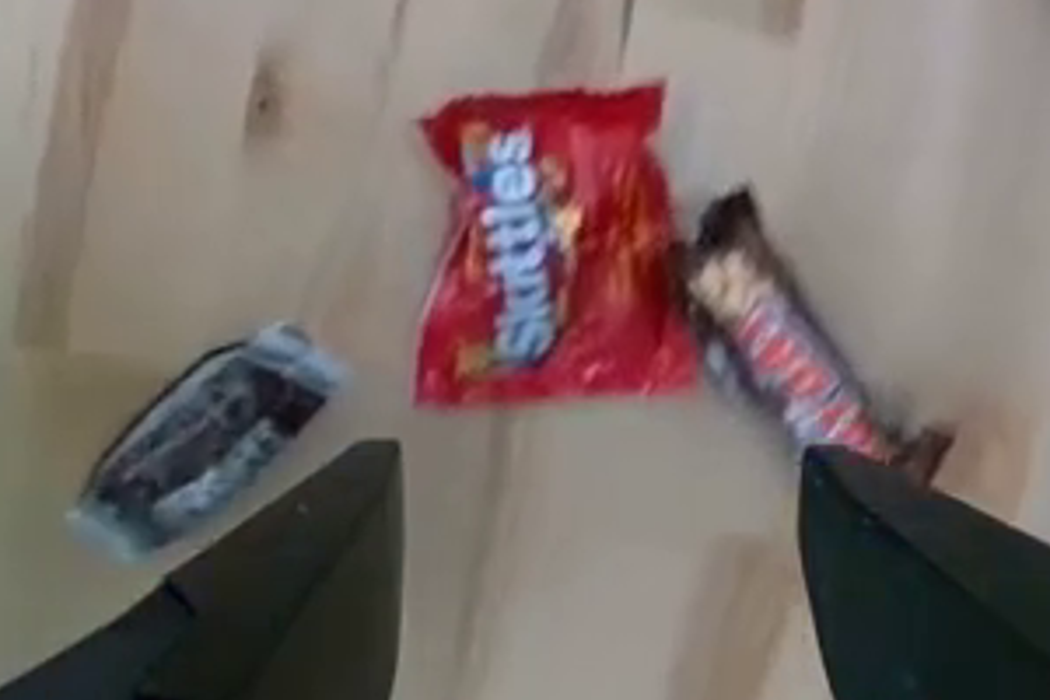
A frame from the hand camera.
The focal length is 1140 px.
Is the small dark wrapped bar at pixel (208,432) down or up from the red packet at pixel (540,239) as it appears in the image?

Down

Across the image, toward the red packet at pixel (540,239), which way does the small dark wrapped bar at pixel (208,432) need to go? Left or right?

Right

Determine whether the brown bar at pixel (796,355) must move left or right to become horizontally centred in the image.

Left

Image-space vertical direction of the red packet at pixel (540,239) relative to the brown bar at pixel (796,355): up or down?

Up

